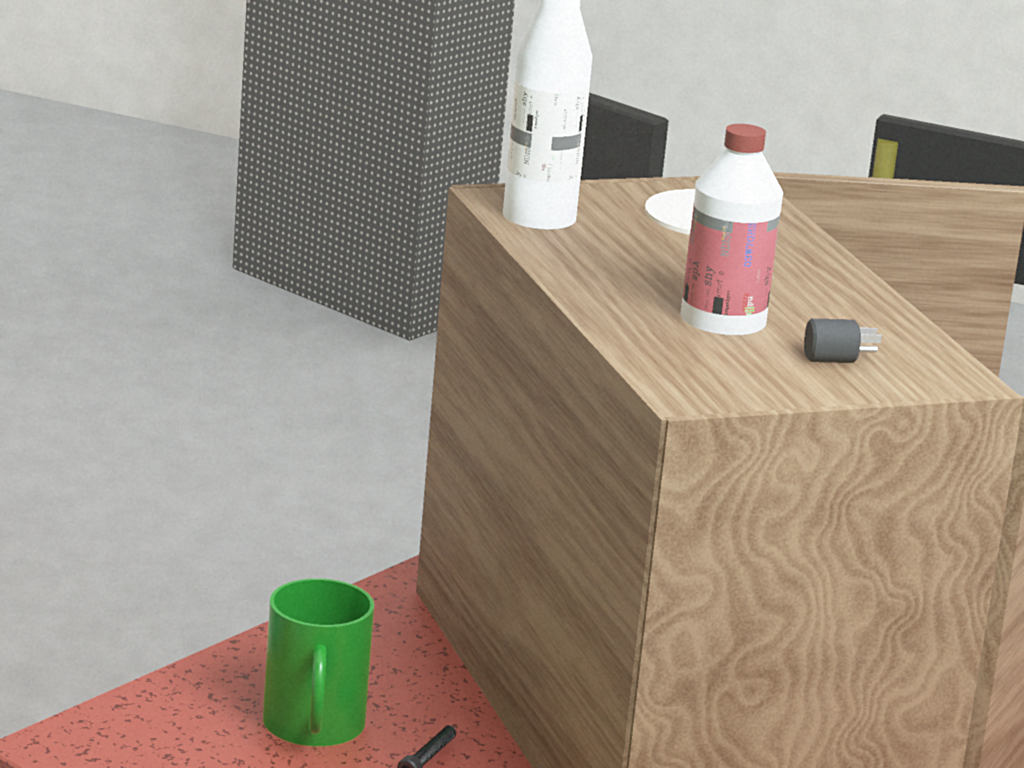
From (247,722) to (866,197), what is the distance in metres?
0.705

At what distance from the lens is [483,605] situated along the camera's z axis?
2.483 m

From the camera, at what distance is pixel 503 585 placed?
2.433 m

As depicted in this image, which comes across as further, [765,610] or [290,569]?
[290,569]

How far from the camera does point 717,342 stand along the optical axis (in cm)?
224.0

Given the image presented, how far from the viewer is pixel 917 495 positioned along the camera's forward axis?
2.193 metres

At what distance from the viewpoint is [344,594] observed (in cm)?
242.5

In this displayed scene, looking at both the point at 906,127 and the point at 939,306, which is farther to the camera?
the point at 906,127

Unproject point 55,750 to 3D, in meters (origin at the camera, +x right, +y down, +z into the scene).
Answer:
(-0.357, 0.287, 2.354)

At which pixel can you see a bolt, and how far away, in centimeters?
[428, 749], 237.7 centimeters

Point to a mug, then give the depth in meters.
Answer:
(318,662), 2.336 meters

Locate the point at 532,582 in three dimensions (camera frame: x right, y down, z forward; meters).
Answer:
(0.016, 0.156, 2.367)

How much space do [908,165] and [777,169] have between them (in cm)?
189.0

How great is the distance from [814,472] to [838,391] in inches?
2.51

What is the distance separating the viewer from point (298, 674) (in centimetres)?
237.0

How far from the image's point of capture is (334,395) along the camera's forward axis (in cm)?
512.6

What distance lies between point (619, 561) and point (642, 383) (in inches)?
5.30

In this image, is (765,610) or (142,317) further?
(142,317)

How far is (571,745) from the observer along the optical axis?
90.75 inches
